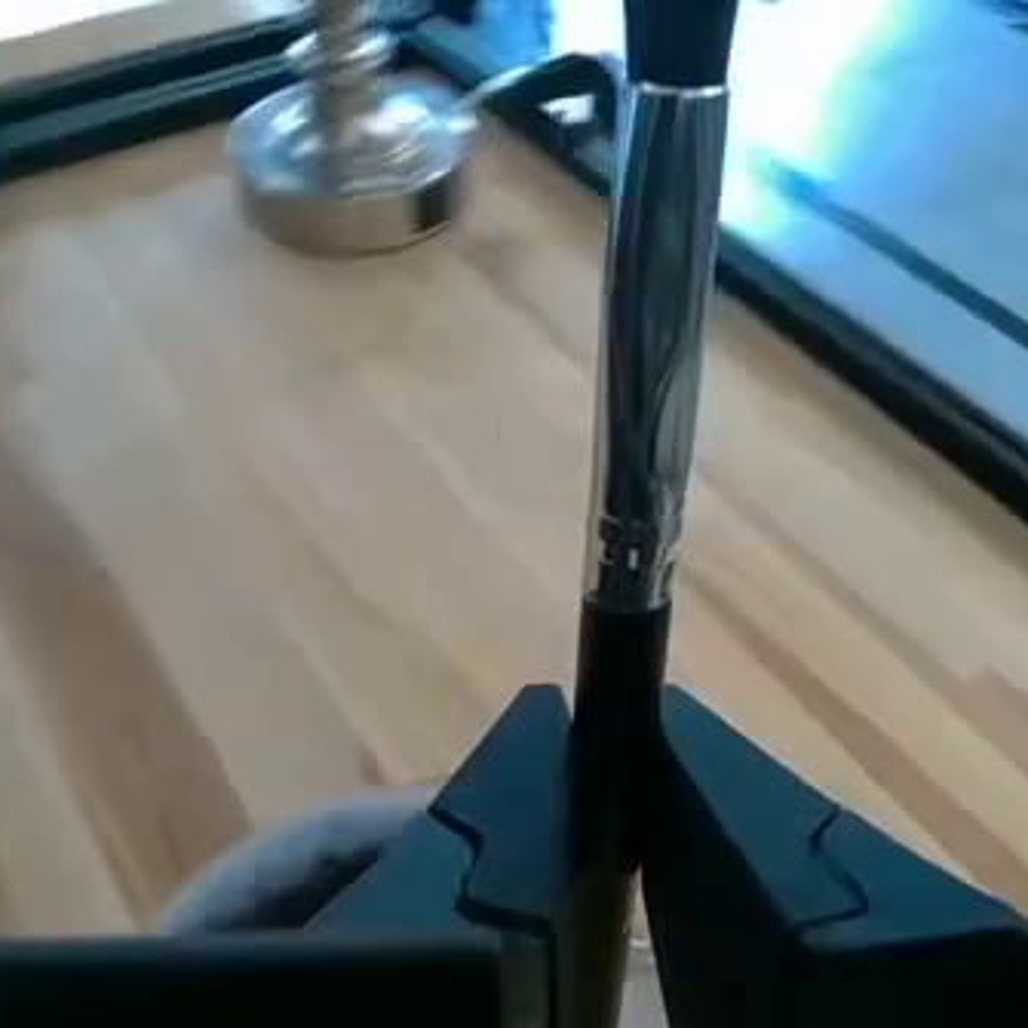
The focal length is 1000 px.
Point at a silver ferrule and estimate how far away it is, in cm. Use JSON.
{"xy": [645, 372], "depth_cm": 8.1}
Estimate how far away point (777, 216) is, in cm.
223.4
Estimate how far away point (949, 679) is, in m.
0.363
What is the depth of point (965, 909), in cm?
6.2
